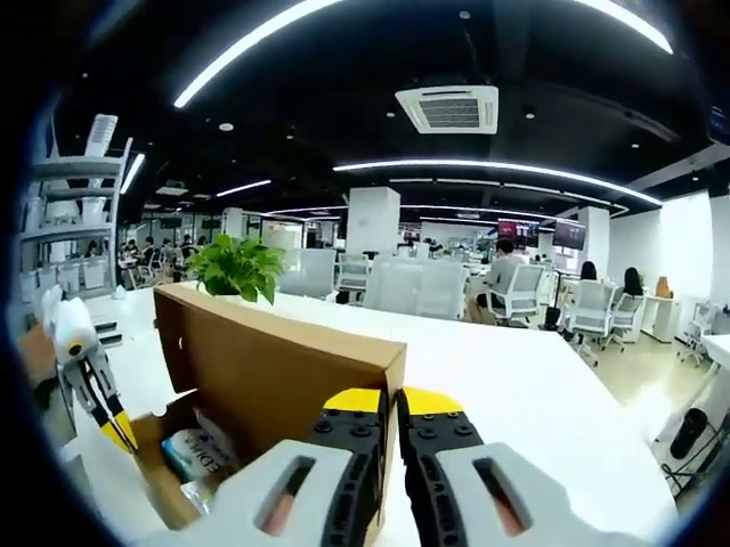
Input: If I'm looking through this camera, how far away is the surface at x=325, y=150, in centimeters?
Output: 329.3 cm
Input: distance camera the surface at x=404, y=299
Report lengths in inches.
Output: 45.1 in
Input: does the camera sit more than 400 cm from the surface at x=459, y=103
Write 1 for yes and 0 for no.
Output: 0
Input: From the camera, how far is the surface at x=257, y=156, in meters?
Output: 3.249 m
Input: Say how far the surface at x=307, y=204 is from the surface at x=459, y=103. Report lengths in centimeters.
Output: 371.0 cm
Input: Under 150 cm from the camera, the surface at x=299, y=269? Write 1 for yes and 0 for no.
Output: 0
